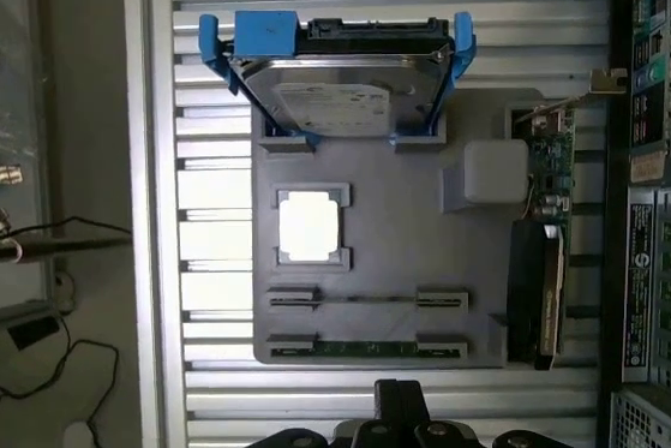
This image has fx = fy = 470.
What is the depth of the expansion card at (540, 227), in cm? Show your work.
True size ≈ 14.9 cm
Edge pixels: (536, 366), (544, 124)
Apparent size = sqrt((544 - 536)^2 + (366 - 124)^2) = 242 px
Depth = focal length * true size / apparent size = 470 * 14.9 / 242 = 28.9 cm
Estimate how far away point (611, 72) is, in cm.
22.9
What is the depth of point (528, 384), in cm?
36.5
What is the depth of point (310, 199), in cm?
34.4
